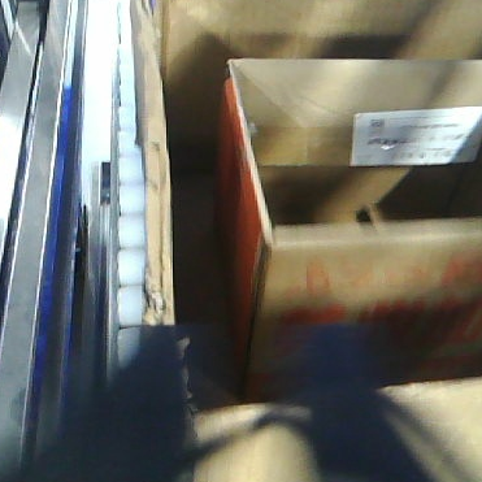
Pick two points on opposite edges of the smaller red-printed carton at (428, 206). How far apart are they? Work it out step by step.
Physical size ≈ 17.3 cm
Edges: (408, 62), (450, 362)
Size in the image = sqrt((450 - 408)^2 + (362 - 62)^2) = 303 px
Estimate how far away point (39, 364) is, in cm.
41.1
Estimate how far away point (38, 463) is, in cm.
7.7
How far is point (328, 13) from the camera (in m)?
0.427
